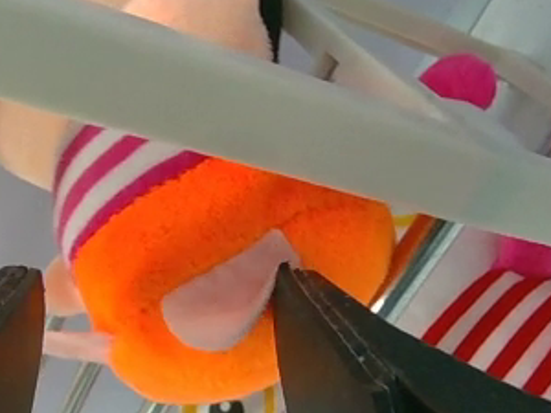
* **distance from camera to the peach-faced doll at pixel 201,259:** 15.5 centimetres
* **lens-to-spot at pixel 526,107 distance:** 37.0 centimetres
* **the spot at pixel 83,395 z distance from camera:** 32.5 centimetres
